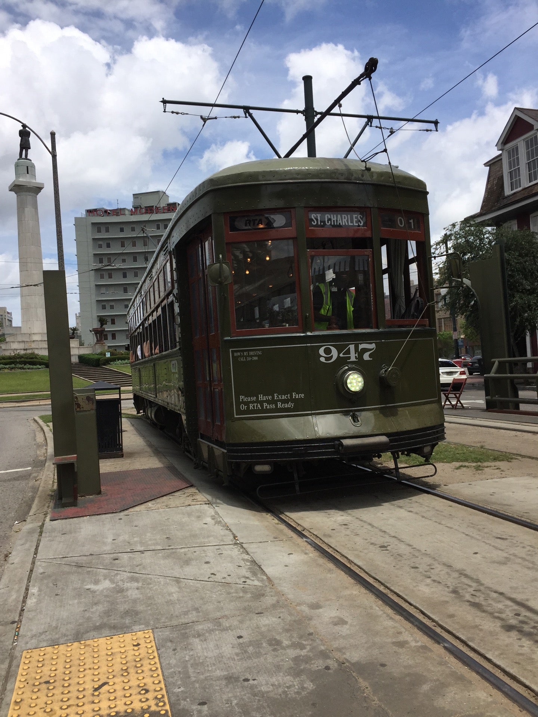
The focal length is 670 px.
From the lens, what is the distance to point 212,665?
337 cm

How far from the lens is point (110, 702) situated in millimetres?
3076

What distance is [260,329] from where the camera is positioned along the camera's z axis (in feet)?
22.5

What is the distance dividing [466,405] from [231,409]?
15.4 metres

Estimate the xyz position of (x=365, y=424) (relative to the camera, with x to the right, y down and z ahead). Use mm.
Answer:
(988, 675, 6801)

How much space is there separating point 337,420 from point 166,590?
2806 millimetres

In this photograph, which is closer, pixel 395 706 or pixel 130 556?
pixel 395 706

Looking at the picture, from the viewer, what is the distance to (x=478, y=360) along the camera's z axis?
43.8m

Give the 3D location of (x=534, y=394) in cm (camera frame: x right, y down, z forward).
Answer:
(957, 129, 2411)

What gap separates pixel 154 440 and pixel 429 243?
8228mm

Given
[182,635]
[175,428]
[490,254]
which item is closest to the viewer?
[182,635]

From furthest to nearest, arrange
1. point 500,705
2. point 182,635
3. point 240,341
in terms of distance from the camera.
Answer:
point 240,341 > point 182,635 > point 500,705

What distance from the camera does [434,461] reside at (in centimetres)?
913

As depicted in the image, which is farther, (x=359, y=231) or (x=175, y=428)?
(x=175, y=428)

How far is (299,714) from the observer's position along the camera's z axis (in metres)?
2.89

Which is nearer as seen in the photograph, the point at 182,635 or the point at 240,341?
the point at 182,635

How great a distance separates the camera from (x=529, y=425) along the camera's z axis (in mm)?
13125

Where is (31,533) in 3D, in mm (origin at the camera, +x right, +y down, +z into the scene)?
(-2189, 1617, 6156)

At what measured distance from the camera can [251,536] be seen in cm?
576

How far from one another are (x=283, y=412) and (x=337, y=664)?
3.58 meters

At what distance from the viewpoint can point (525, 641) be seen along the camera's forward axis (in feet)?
11.4

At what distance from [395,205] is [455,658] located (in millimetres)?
4997

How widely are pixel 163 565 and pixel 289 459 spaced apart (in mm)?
1918
